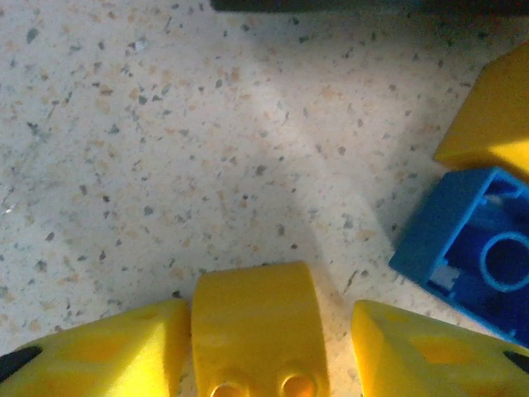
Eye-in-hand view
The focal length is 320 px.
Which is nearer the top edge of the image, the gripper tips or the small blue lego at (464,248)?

The small blue lego at (464,248)

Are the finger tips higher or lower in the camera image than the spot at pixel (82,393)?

Higher

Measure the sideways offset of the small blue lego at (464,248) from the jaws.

Right: 4.7 cm

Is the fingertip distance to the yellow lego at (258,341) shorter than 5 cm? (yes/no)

Yes

